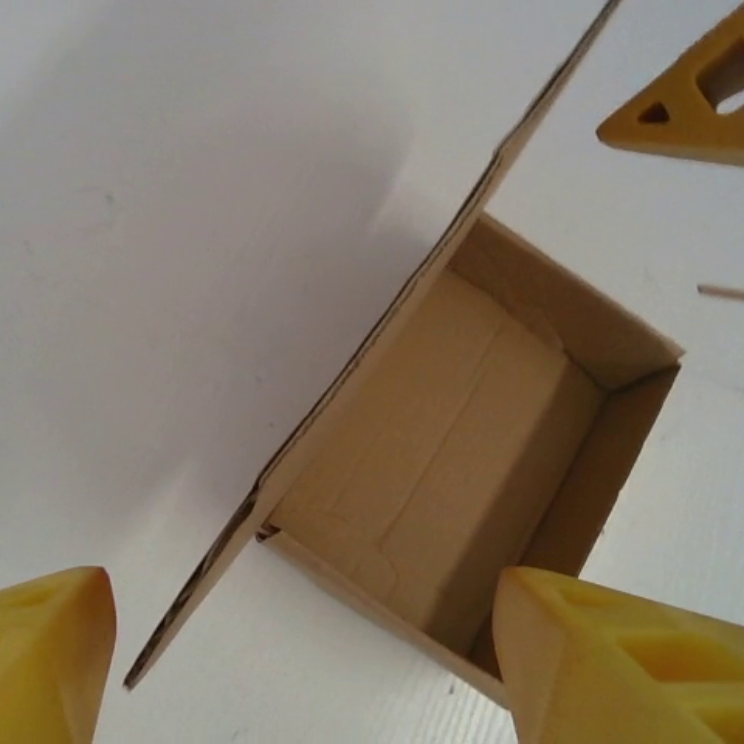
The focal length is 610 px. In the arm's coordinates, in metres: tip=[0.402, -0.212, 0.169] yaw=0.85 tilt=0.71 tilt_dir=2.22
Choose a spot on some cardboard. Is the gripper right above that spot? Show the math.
Cardboard: at (471, 445)
Where the gripper would land: (252, 551)
Offset right in the picture ≈ 0.093 m
Offset up in the picture ≈ 0.042 m
Picture right, in the arm's axes = (cos(yaw), sin(yaw)) = (cos(0.85), sin(0.85)) = (0.660, 0.751)
Picture up, in the arm's axes = (-sin(yaw), cos(yaw)) = (-0.751, 0.660)
Move = offset right × picture right + offset up × picture up = 0.093 × (0.660, 0.751) + 0.042 × (-0.751, 0.660) = (0.030, 0.098) m
Target = tip + move = (0.402, -0.212) + (0.030, 0.098) = (0.432, -0.114) m
Length of the move = √(0.030² + 0.098²) = 0.102 m
Lined up (within 0.02 m)? 0.102 ≥ 0.02, so no
